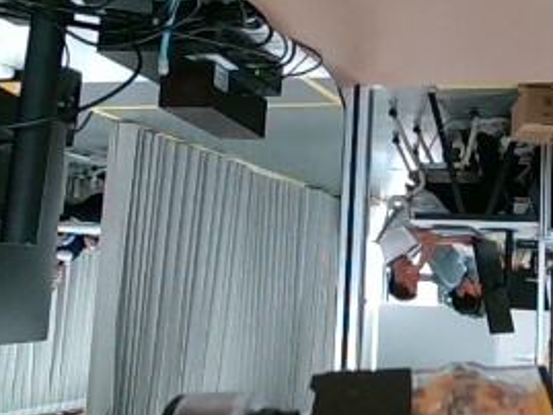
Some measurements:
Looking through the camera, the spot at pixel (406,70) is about 47.5 inches away.
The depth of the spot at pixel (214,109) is 44.9 inches.
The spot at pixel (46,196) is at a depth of 42.2 inches.
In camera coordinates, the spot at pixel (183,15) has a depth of 38.9 inches.
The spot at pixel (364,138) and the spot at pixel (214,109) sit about 11.9 inches from each other.
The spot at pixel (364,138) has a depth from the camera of 52.5 inches.
